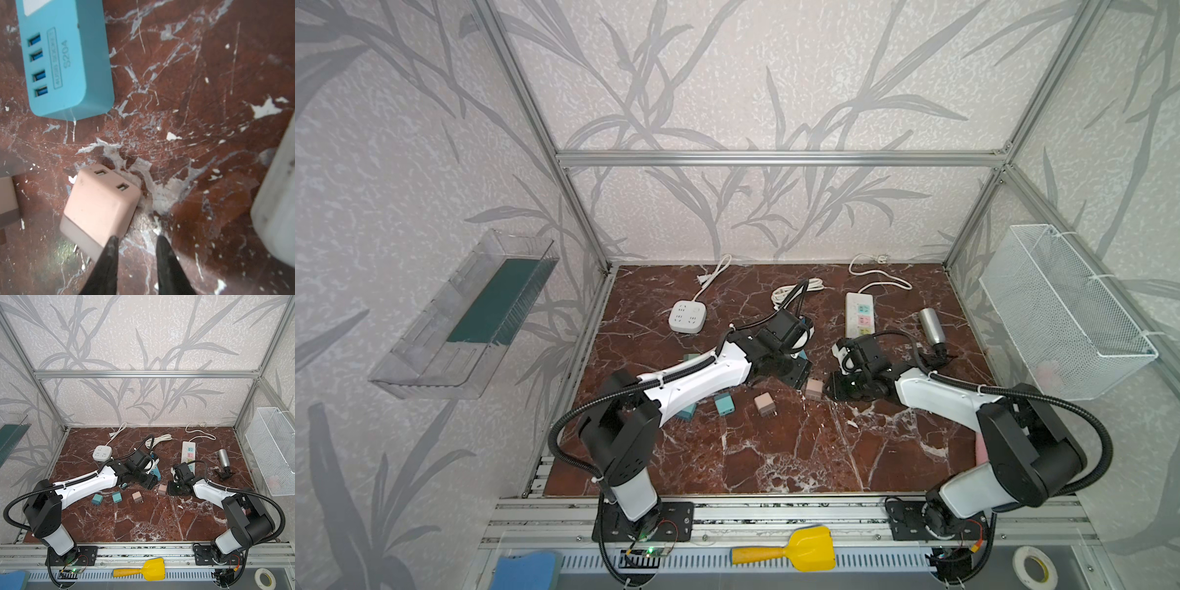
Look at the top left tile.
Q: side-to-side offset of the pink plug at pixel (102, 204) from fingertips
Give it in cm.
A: 1.8 cm to the left
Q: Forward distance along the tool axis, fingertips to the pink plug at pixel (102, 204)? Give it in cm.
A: 1.4 cm
